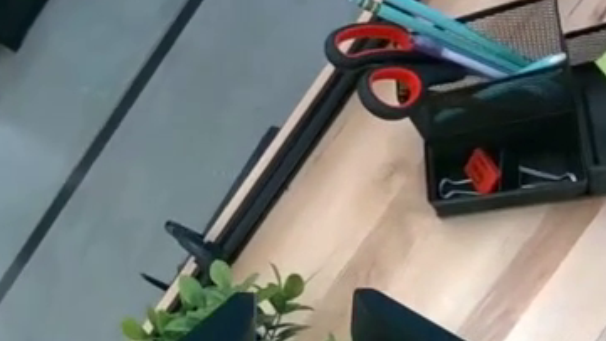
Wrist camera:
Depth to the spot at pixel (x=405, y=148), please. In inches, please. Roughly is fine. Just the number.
19
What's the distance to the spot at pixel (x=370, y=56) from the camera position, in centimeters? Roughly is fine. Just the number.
35
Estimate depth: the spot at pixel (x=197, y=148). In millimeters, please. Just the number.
1771
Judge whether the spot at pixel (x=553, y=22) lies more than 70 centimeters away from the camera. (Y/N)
N
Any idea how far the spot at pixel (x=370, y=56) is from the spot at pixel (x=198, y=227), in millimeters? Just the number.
1361
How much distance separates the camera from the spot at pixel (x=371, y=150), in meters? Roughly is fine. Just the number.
0.49
